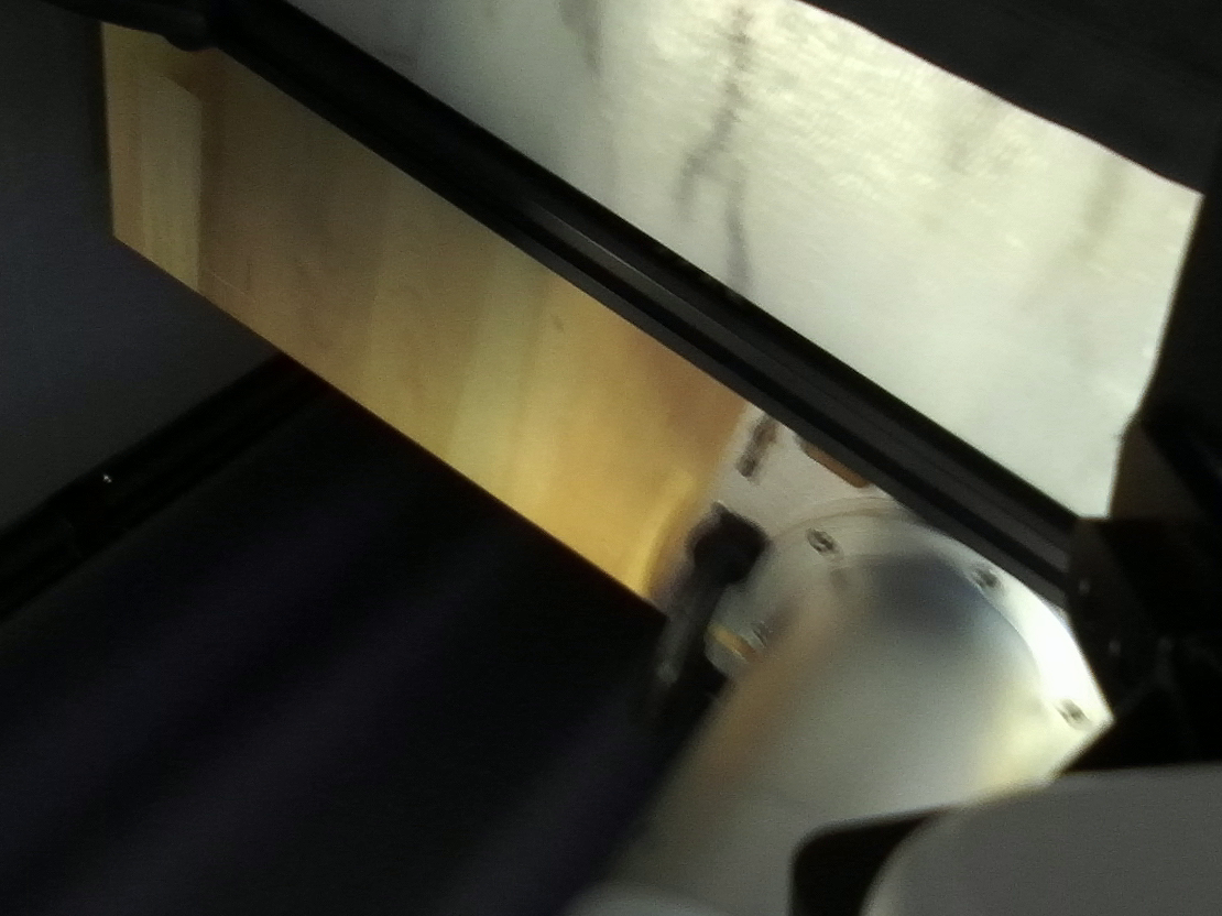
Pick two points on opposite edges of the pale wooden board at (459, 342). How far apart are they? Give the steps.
Physical span ≈ 28.8 cm
Edge pixels: (108, 108), (699, 502)
Apparent span = √((699 - 108)² + (502 - 108)²) = 710 px
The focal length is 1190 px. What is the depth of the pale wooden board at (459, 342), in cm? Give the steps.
Distance = focal length · physical span / apparent span = 1190 · 28.8 / 710 = 48.3 cm
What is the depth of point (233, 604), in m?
0.69
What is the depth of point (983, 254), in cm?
32.6
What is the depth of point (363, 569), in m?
0.73
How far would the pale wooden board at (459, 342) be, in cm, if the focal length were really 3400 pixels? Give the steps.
Distance = focal length · physical span / apparent span = 3400 · 28.8 / 710 = 137.9 cm
